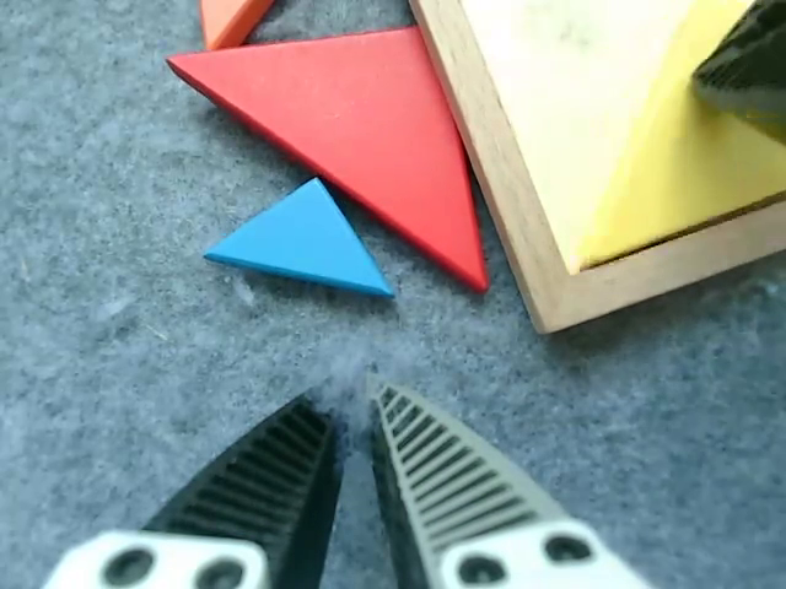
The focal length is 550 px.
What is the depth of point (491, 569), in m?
0.073
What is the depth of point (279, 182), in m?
0.144
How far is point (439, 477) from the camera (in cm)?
9.3
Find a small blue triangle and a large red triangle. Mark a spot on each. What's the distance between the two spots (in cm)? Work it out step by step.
Small blue triangle: at (301, 241), depth ≈ 13.1 cm
Large red triangle: at (355, 123), depth ≈ 13.4 cm
Difference in the image plane ≈ 3.1 cm
Depth difference = 13.4 - 13.1 = 0.3 cm
Straight-line distance = √(difference in the image plane² + depth difference²) = √(3.1² + 0.3²) = 3.1 cm
